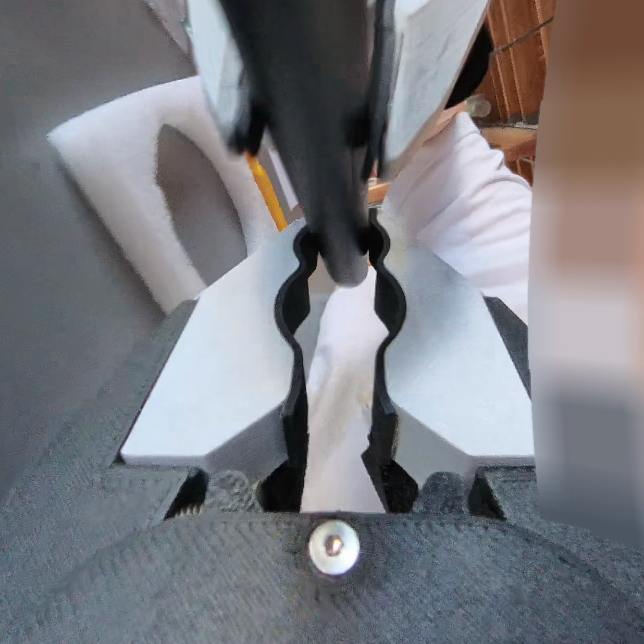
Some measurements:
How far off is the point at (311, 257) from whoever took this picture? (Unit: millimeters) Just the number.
127
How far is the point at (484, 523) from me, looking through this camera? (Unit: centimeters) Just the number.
6
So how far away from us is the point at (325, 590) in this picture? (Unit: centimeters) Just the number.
5
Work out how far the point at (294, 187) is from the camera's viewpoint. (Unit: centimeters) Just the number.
8
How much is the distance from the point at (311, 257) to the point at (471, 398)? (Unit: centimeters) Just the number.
7
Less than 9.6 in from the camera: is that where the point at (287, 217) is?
nope
